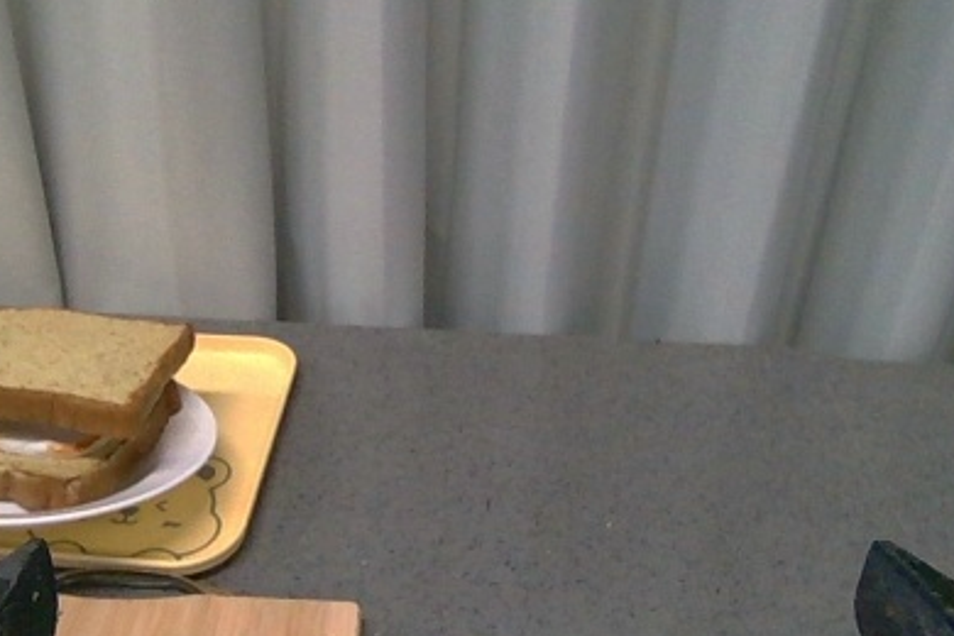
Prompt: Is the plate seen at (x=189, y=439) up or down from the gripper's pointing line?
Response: down

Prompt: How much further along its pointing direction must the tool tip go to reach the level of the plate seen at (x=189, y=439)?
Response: 36.2 centimetres

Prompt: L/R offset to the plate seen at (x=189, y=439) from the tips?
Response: left by 10.0 centimetres

